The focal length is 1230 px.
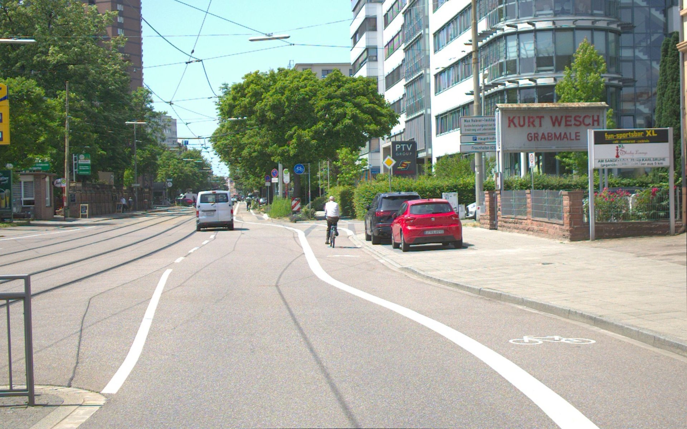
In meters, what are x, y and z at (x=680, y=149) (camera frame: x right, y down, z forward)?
(8.80, -1.56, 31.80)

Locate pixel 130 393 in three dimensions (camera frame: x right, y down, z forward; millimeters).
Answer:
(-1576, 1365, 9185)

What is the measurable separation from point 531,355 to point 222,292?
8467 mm

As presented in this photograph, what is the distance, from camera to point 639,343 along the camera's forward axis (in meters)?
12.4

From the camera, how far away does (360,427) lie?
25.9 ft

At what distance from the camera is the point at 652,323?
13.4 metres

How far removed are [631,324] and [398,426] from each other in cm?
616

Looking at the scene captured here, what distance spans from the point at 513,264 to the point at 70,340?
40.2 feet

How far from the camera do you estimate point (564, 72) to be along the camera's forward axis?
66.9m

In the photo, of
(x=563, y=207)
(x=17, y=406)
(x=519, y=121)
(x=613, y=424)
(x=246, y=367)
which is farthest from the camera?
(x=519, y=121)

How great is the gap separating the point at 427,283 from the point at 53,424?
13.2 meters

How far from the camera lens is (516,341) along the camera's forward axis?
12478mm

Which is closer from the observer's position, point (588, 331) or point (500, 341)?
point (500, 341)

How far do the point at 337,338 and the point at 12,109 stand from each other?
2284 inches

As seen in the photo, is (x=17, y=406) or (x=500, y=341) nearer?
(x=17, y=406)

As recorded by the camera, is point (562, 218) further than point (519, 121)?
No

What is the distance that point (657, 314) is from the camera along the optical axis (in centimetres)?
1418

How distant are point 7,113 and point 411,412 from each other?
205ft

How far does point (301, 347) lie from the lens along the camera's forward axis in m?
12.0

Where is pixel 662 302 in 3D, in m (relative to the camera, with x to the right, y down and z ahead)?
(4.04, 1.15, 15.40)

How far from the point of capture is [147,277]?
884 inches

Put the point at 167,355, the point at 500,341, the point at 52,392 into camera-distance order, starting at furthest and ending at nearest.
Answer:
the point at 500,341 > the point at 167,355 > the point at 52,392

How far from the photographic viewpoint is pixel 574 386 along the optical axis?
9643 millimetres
